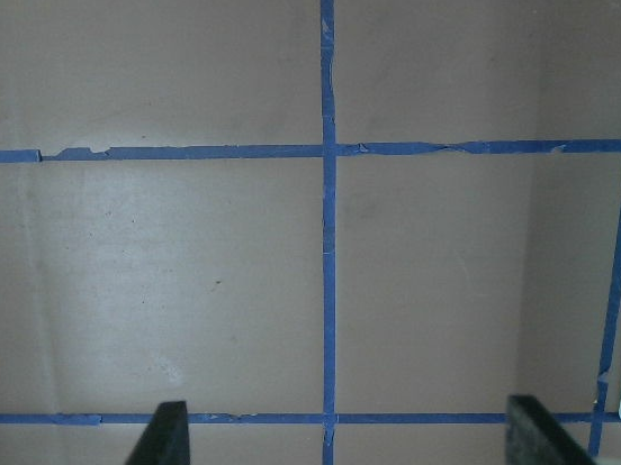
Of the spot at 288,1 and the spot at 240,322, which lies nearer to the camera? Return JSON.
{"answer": "spot at 288,1"}
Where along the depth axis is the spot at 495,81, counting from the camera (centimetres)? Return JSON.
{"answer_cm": 39.7}
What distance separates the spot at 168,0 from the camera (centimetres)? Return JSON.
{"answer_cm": 38.6}
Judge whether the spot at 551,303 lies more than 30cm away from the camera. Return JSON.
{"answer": true}
